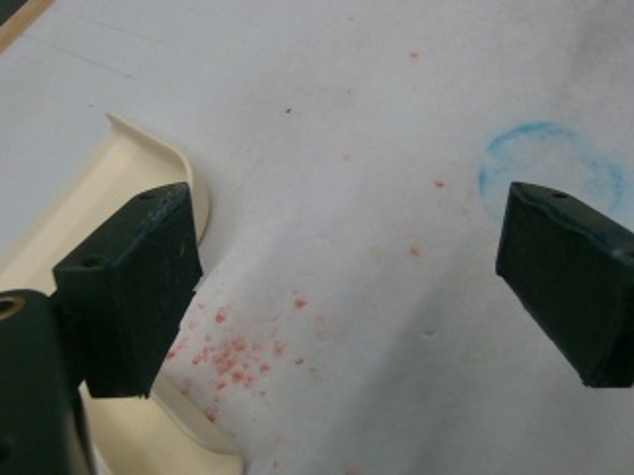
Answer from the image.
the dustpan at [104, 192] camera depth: 22cm
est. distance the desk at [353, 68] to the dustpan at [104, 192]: 14cm
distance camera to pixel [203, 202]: 19cm
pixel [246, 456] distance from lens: 14cm
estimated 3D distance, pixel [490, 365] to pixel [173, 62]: 24cm
